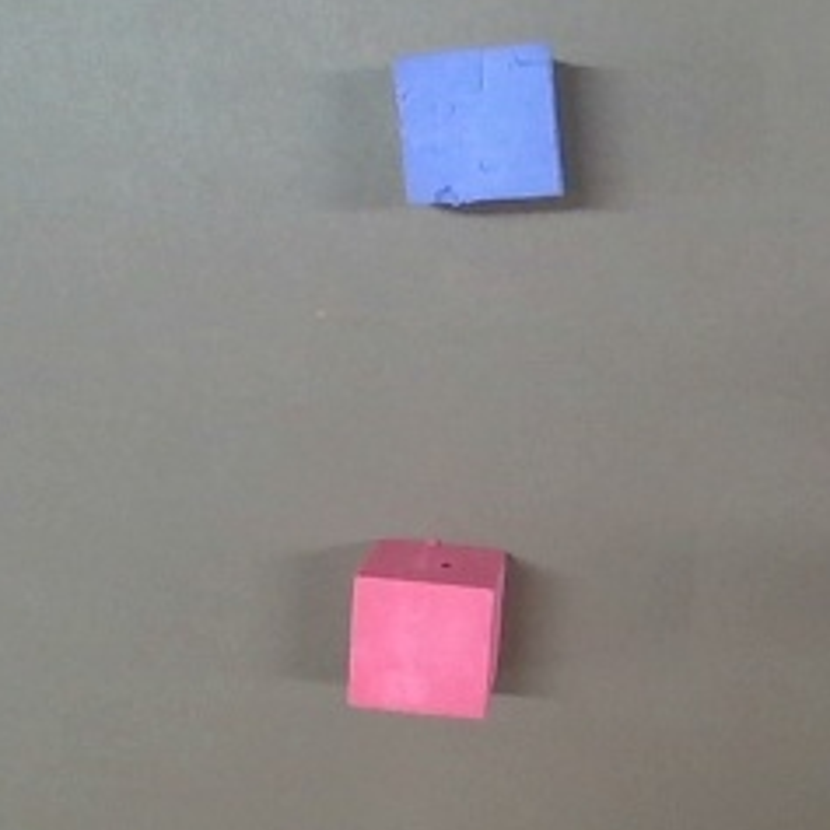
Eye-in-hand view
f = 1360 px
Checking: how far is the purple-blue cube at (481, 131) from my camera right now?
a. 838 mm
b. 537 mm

b.

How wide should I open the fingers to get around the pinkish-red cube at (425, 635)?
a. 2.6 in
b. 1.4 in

a.

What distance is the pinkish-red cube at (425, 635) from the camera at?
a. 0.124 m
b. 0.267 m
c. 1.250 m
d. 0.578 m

d.

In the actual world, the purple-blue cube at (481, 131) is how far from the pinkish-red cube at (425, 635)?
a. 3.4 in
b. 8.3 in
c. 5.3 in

b.

